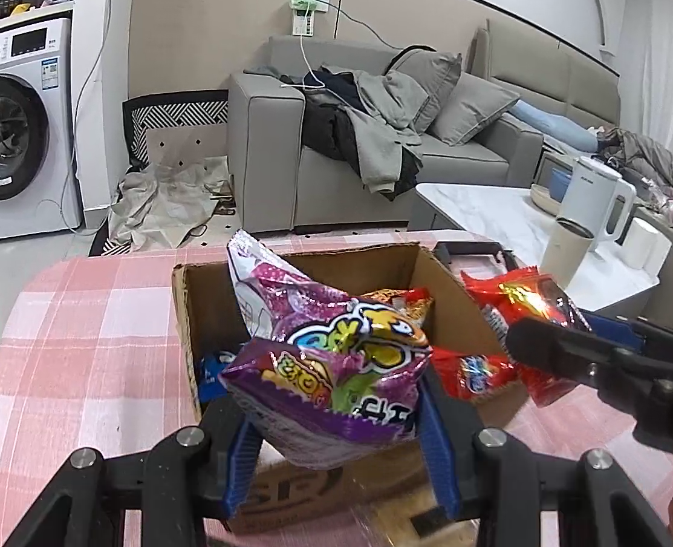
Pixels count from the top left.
Prompt: Work out how far the purple bag is from the camera's viewpoint. [cm] Roughly is fine. Tell me briefly.
Response: 9 centimetres, roughly.

